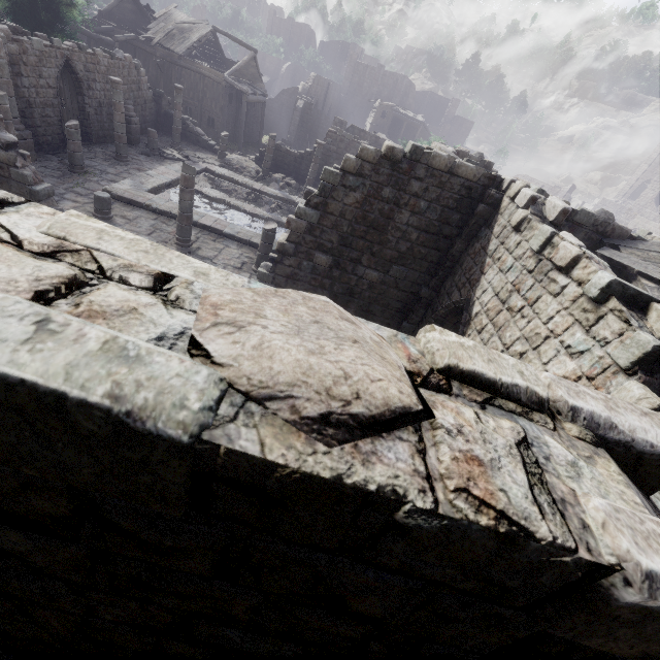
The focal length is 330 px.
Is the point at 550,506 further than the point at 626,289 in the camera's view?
No

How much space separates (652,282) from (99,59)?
27.5 meters

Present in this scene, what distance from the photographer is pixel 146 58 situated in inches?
1234

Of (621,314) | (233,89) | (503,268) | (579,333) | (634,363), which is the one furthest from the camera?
(233,89)

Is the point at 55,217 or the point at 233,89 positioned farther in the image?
the point at 233,89

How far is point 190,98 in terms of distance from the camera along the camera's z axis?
32.1 metres

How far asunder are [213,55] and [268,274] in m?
40.0

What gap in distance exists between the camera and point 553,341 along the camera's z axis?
17.9 feet

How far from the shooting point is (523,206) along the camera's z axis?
293 inches

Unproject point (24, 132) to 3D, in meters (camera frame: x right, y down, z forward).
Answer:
(-13.80, -8.91, 14.89)

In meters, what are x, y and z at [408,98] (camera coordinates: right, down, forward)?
(13.73, -40.30, 57.44)

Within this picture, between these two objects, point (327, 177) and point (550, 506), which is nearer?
point (550, 506)

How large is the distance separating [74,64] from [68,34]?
12.3m

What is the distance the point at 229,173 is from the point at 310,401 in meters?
25.9

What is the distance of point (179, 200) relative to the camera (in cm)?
1307

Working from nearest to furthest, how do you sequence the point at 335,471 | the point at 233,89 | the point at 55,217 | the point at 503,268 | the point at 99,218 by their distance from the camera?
the point at 335,471
the point at 55,217
the point at 503,268
the point at 99,218
the point at 233,89

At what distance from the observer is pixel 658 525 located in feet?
2.90

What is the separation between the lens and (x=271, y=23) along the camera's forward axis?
75.2 meters

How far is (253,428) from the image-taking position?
28.5 inches

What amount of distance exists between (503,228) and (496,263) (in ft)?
3.15

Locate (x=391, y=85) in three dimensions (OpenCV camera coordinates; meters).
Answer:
(10.60, -42.33, 57.03)

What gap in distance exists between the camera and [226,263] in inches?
566

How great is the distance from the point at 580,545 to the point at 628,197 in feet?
294
